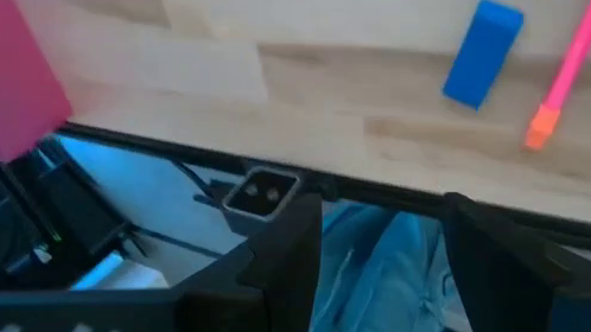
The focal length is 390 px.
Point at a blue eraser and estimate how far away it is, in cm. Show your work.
Pixel: (497, 21)
Edge pixels: (463, 102), (504, 6)
Size in the image = √((504 − 463)² + (102 − 6)²) = 104 px
Physical size ≈ 4.9 cm
Depth = focal length × physical size / size in the image = 390 × 4.9 / 104 = 18.4 cm
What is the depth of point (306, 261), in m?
0.083
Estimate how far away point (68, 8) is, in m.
0.303
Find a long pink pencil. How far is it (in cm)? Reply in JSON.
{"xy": [547, 119], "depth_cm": 18.4}
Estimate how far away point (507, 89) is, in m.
0.193
